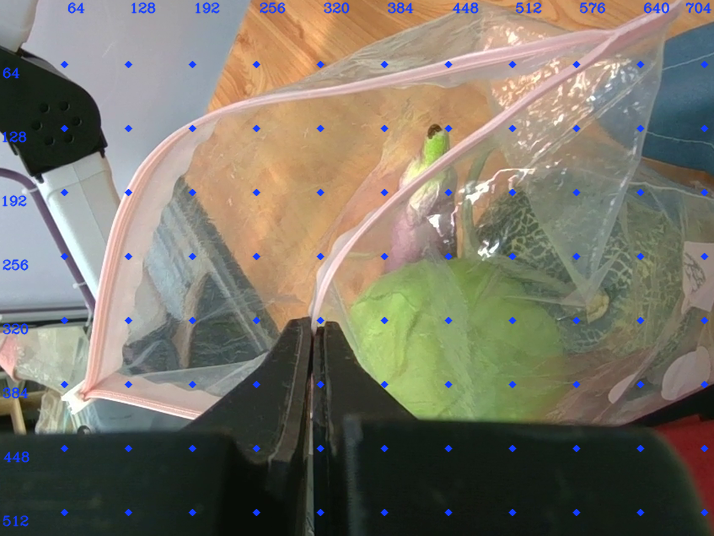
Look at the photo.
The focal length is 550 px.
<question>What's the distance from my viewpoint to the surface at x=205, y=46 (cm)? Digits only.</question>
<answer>69</answer>
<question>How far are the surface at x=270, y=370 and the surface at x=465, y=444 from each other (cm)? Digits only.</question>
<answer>7</answer>
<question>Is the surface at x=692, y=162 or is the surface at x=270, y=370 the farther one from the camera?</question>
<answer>surface at x=692, y=162</answer>
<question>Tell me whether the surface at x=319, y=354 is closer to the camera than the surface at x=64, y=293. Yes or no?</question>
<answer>yes</answer>
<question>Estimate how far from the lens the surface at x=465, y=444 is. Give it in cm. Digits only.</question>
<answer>3</answer>
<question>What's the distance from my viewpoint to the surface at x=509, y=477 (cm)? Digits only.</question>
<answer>3</answer>
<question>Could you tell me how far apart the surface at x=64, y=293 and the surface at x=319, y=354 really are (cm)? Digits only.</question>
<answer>87</answer>
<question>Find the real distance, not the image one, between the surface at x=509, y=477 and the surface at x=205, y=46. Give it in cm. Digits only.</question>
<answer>75</answer>
